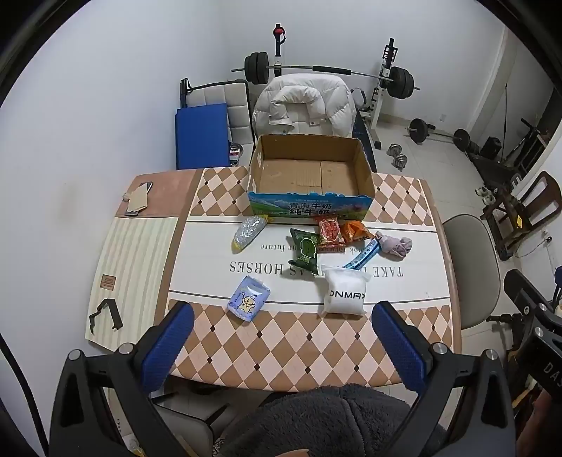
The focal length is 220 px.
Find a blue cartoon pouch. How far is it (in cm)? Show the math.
Position in the image: (248, 298)
Opposite edges: (235, 289), (261, 308)
Span in the image = sqrt((261 - 235)^2 + (308 - 289)^2) = 32 px
Real span ≈ 6.8 cm
Distance from the camera = focal length * real span / span in the image = 220 * 6.8 / 32 = 46.8 cm
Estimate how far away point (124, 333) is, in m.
0.417
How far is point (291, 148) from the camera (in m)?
0.622
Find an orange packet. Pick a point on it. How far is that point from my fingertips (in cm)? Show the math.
Where the fingertips would meet: at (282, 295), depth ≈ 13.1 cm
Orange packet: at (355, 231), depth ≈ 49.5 cm
Forward = object depth - fingertip depth = 49.5 - 13.1 = 36.4 cm
Right of the fingertips ≈ 17.4 cm
Down from the fingertips ≈ -5.2 cm
Distance = sqrt(forward^2 + right^2 + down^2) = sqrt(36.4^2 + 17.4^2 + (-5.2)^2) = 40.7 cm
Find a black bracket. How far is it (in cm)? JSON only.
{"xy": [115, 314], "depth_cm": 42.8}
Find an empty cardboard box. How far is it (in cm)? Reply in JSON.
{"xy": [365, 169], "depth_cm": 53.2}
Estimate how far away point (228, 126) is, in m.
1.033
